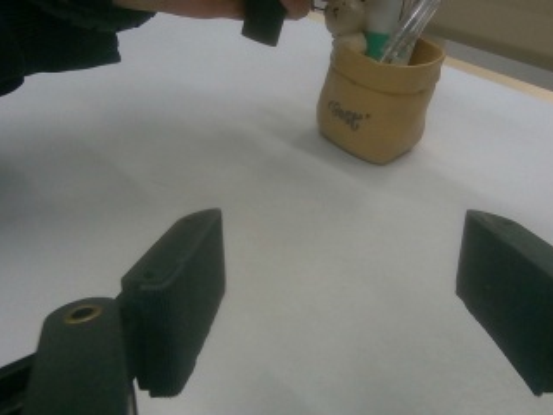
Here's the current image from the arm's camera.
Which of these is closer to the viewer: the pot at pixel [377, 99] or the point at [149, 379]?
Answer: Should be the point at [149, 379].
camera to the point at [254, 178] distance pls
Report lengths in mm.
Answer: 265 millimetres.
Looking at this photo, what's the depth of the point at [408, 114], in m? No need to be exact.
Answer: Estimated at 0.26 metres.
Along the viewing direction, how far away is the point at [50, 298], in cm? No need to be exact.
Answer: Maybe 19 centimetres.
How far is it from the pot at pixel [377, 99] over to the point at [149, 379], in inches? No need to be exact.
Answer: About 9 inches, straight-line.
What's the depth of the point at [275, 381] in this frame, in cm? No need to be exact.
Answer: Around 16 centimetres.
